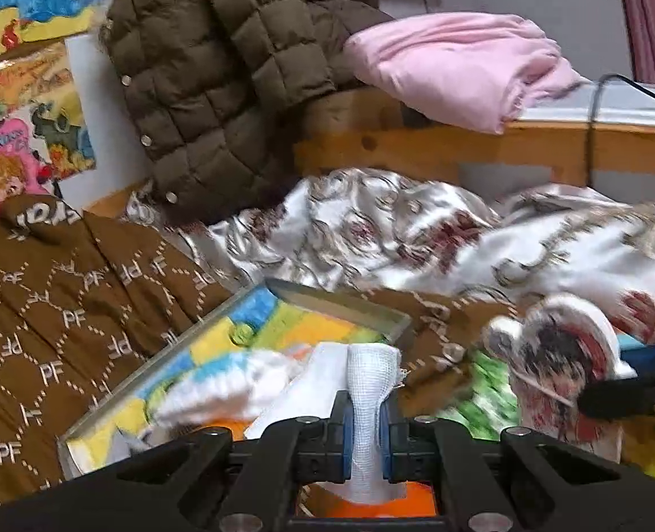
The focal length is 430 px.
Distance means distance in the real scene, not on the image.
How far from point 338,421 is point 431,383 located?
10.66 inches

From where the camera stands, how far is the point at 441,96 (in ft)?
1.716

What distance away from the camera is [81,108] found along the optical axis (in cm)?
94.2

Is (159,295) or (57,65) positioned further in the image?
(57,65)

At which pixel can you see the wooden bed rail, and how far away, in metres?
(533,146), 0.484 metres

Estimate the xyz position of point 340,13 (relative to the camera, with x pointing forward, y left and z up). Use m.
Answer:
(0.800, -0.016, 0.540)

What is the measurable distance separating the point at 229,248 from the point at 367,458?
2.109ft

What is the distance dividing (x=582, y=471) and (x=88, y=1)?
133.4cm

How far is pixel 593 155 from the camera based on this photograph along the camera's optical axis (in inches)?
16.93

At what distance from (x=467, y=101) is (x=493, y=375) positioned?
0.361 m

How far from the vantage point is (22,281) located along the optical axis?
1.708 ft

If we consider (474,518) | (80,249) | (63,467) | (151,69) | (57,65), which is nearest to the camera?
(474,518)

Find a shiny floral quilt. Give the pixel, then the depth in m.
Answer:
(419, 237), 0.551 m

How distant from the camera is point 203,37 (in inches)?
27.99

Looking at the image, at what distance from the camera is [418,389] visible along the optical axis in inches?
14.12

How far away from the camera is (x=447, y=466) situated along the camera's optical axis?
7.5cm

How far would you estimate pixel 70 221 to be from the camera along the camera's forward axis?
616 mm

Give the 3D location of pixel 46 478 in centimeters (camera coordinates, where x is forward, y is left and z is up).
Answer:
(35.4, 32.0, -22.4)

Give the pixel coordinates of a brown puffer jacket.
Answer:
[214,55]

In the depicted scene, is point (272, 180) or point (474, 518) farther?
point (272, 180)
